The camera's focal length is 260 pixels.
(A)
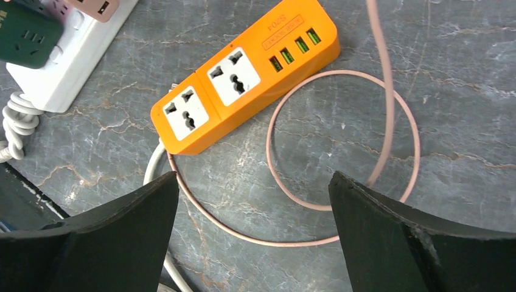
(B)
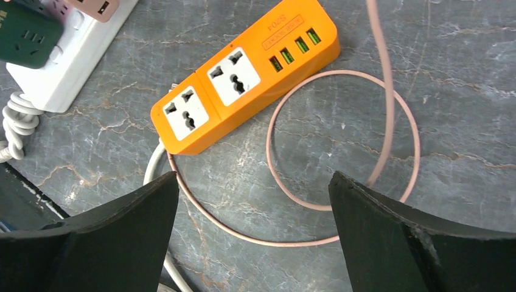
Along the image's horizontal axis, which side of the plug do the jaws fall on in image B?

right

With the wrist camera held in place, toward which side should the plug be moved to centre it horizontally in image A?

right

